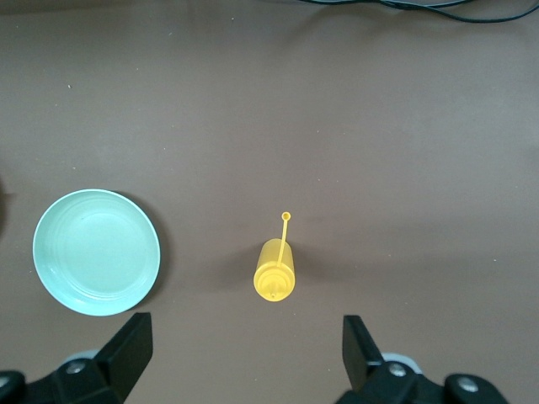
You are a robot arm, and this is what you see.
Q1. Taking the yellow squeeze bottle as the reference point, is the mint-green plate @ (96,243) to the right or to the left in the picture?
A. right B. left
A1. B.

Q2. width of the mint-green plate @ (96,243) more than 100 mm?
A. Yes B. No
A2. A.

